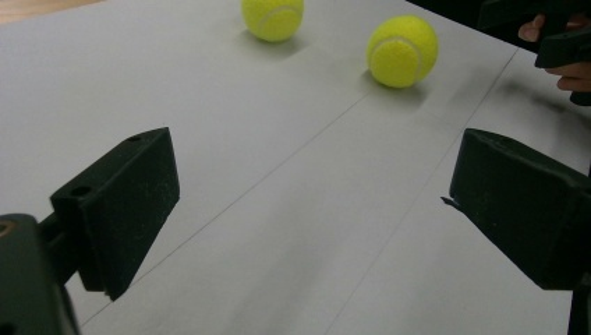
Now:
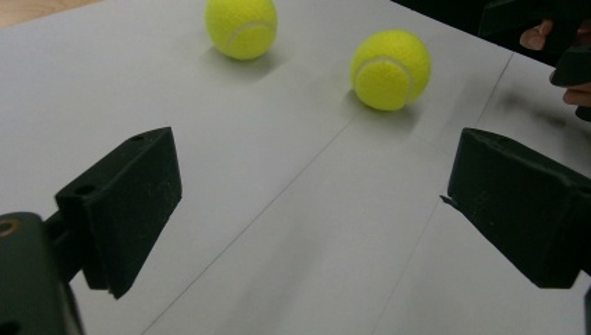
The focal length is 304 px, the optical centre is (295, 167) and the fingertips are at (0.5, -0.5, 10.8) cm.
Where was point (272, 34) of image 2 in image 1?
[299, 18]
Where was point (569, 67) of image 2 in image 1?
[548, 52]
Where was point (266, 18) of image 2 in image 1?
[295, 4]
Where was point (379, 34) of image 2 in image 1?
[394, 18]
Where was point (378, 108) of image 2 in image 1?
[390, 85]
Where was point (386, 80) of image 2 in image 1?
[398, 57]
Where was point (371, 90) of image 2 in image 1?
[384, 66]
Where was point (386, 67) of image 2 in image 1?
[398, 45]
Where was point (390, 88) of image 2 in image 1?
[401, 64]
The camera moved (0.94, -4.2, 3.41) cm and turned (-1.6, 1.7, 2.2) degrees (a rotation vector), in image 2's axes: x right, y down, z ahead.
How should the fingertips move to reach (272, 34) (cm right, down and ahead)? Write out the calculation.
Match in image 1: (299, 18)
Lens distortion: small
With the camera's turn undone = (299, 18) rotated by (1.6, -1.7, -2.2) degrees = (284, 7)
Parallax in y = 7 - 34 = -27 px
Pixels from centre = 7 - 167 = -160 px
Depth = (focal length * move down - pixels from centre * move ahead) / parallax = (304 * (-4.2) - (-160) * 3.41) / (-27) = (-1276.8 - (-545.6)) / (-27) = -731.2 / (-27) = 27.1 cm
Right of the camera = (x - centre x) * depth / focal length = (272 - 295) * 27.1 / 304 = -2.1 cm
Down from the camera = (y - centre y) * depth / focal length = (34 - 167) * 27.1 / 304 = -11.9 cm
From the fingertips = (right, down, depth) - fingertips = (-2.1, -11.9, 27.1) - (0.5, -0.5, 10.8) = (-2.6, -11.4, 16.3) cm
Between the fingers? no
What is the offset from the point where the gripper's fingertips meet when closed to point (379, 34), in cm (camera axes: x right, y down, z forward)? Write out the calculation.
Match in image 1: (394, 18)
Lens distortion: small
With the camera's turn undone = (394, 18) rotated by (1.6, -1.7, -2.2) degrees = (379, 5)
Parallax in y = 5 - 34 = -29 px
Pixels from centre = 5 - 167 = -162 px
Depth = (focal length * move down - pixels from centre * move ahead) / parallax = (304 * (-4.2) - (-162) * 3.41) / (-29) = (-1276.8 - (-552.42)) / (-29) = -724.38 / (-29) = 25.0 cm
Right of the camera = (x - centre x) * depth / focal length = (379 - 295) * 25.0 / 304 = 6.9 cm
Down from the camera = (y - centre y) * depth / focal length = (34 - 167) * 25.0 / 304 = -10.9 cm
From the fingertips = (right, down, depth) - fingertips = (6.9, -10.9, 25.0) - (0.5, -0.5, 10.8) = (6.4, -10.4, 14.2) cm
Between the fingers? no
